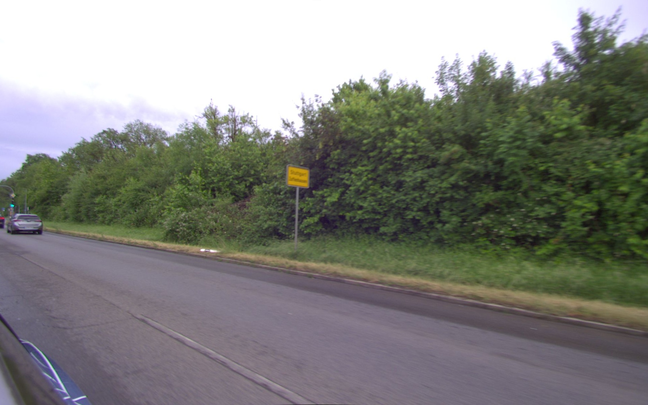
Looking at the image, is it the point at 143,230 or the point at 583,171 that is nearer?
the point at 583,171

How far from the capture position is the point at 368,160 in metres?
12.5

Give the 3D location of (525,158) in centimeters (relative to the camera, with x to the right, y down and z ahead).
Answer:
(553, -112, 902)

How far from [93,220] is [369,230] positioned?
31.3 meters

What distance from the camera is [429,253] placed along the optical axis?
9935mm

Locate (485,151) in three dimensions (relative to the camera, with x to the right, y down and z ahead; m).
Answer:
(5.18, -1.51, 10.47)

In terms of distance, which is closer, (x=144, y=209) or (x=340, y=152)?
(x=340, y=152)

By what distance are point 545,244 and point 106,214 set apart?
33181mm

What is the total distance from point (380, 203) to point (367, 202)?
50 cm

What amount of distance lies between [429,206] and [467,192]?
133 cm

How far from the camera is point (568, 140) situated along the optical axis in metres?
8.74

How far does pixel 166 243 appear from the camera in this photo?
1459 centimetres

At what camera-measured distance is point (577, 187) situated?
848cm

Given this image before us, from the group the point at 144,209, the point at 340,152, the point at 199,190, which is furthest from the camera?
the point at 144,209

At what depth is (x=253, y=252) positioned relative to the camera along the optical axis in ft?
39.0

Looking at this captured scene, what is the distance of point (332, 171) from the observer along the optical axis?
45.4 ft

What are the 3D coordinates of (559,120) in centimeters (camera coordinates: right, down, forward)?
(643, -209, 899)

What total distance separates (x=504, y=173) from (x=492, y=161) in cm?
59

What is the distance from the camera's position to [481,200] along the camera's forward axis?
10.4 metres

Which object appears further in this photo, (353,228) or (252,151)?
(252,151)

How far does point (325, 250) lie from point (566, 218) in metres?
6.54

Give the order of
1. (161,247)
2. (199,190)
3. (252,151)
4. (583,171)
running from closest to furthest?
(583,171), (161,247), (199,190), (252,151)

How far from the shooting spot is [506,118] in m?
9.44
